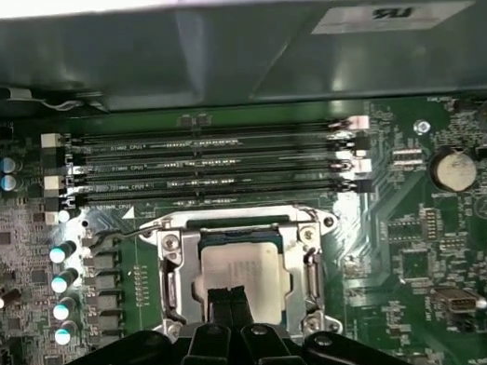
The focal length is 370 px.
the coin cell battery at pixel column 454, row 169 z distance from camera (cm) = 18.6
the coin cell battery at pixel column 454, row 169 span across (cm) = 2.4
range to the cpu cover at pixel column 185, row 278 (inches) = 7.2
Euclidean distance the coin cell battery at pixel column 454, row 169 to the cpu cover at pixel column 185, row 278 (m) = 0.147
